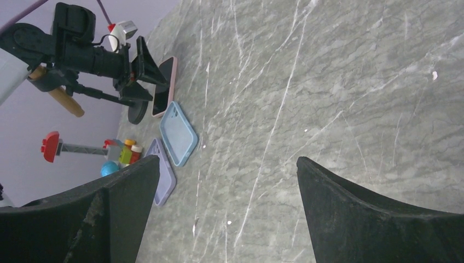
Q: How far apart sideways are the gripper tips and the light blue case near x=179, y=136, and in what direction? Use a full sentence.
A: The off-center distance of the light blue case near x=179, y=136 from the gripper centerline is 0.113 m to the left.
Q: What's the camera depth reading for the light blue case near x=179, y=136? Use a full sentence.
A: The light blue case near x=179, y=136 has a depth from the camera of 0.494 m.
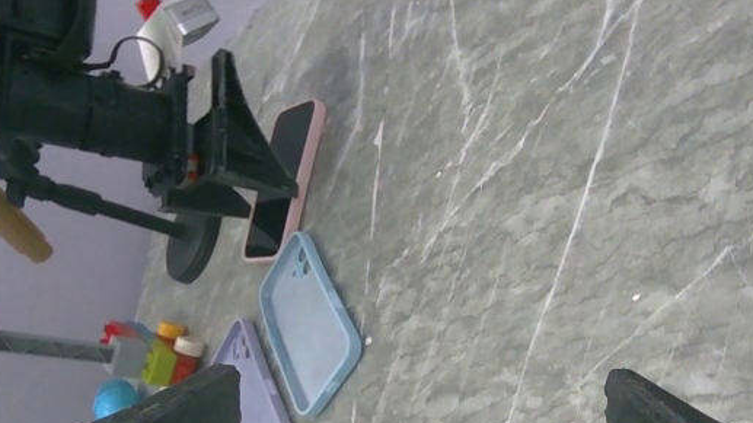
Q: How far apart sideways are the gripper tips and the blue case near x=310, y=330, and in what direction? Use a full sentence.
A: The off-center distance of the blue case near x=310, y=330 from the gripper centerline is 0.098 m to the left.
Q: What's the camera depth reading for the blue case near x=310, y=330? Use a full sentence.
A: The blue case near x=310, y=330 has a depth from the camera of 0.487 m.
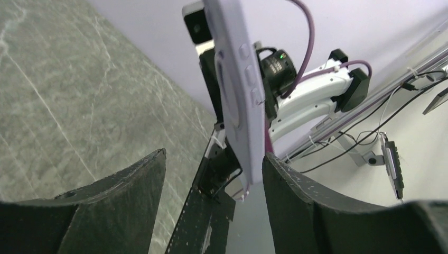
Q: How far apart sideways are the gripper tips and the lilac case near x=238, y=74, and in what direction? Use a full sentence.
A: The off-center distance of the lilac case from the gripper centerline is 0.014 m to the right.
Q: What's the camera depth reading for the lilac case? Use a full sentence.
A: The lilac case has a depth from the camera of 0.123 m.
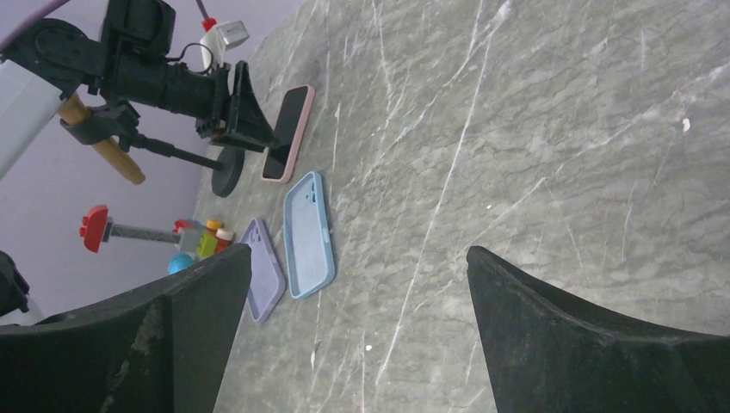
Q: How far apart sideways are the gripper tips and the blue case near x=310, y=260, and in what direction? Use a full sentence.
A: The off-center distance of the blue case near x=310, y=260 from the gripper centerline is 0.069 m to the left.
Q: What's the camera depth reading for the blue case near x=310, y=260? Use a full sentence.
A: The blue case near x=310, y=260 has a depth from the camera of 0.448 m.
